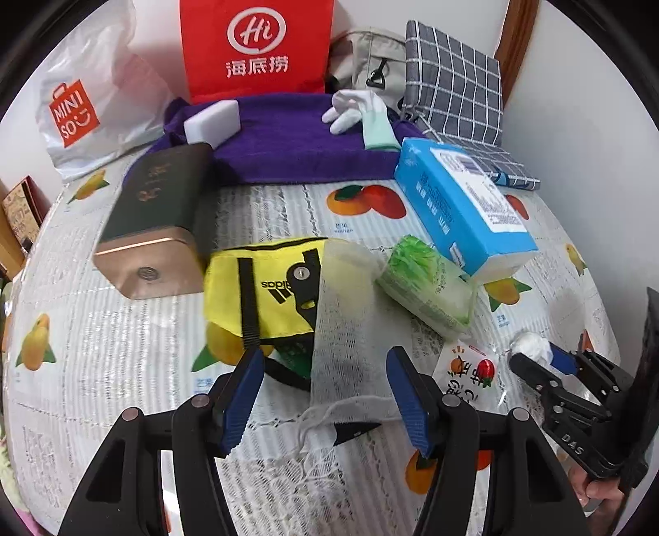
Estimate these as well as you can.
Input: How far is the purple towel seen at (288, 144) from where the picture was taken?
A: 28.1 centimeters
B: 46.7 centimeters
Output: A
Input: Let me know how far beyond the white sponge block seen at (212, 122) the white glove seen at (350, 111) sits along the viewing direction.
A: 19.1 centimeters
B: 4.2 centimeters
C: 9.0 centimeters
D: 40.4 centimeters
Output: B
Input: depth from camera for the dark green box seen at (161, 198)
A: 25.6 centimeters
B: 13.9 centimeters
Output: B
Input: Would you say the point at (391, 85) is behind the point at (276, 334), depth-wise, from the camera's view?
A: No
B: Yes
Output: B
